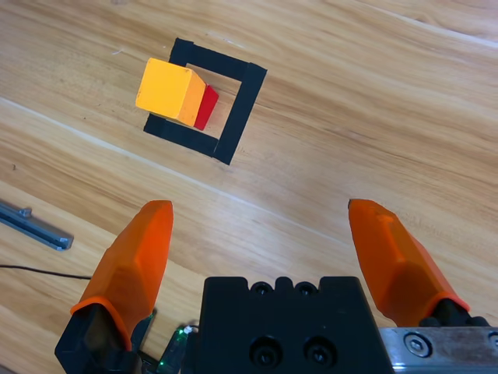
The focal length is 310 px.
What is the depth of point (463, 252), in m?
0.284
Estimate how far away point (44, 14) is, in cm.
33.9
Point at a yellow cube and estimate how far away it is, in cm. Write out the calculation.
Pixel: (165, 90)
Endpoints: (141, 82), (200, 101)
Span in the image = √((200 - 141)² + (101 - 82)²) = 62 px
Real span ≈ 5.0 cm
Depth = focal length · real span / span in the image = 310 · 5.0 / 62 = 25.0 cm
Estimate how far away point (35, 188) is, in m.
0.352
